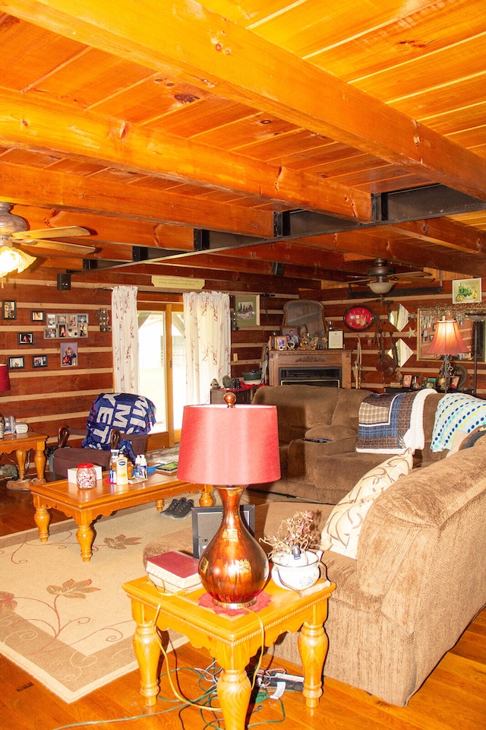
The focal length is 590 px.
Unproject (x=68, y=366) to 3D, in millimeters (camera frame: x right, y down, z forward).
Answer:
(-2074, 14, 7074)

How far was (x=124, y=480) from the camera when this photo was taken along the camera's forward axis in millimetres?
4594

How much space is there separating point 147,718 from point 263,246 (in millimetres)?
4397

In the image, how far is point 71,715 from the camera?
97.6 inches

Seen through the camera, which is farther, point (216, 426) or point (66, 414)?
point (66, 414)

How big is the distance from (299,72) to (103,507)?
3.21 m

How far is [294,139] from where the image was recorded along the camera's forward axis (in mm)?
2918

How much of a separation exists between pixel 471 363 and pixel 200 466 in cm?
660

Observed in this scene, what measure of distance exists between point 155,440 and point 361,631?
5.90 metres

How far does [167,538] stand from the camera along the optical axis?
10.5ft

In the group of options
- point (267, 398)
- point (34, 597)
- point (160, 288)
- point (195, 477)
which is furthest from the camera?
point (160, 288)

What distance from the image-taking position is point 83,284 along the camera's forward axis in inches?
284

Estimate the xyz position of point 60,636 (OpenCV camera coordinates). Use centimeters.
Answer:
(-97, 143, 315)

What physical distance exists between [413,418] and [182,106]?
3.38m

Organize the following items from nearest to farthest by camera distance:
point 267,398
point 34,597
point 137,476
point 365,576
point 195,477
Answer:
point 195,477, point 365,576, point 34,597, point 137,476, point 267,398

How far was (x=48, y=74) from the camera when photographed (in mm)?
2188

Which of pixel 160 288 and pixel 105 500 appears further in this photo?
pixel 160 288

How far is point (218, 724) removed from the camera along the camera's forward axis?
2.42 meters

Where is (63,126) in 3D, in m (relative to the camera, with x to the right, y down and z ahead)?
(-0.75, -1.00, 2.49)

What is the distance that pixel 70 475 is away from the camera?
186 inches

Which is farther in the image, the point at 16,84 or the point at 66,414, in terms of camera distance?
the point at 66,414

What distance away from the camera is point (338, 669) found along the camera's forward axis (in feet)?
8.52

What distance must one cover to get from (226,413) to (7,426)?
488 centimetres
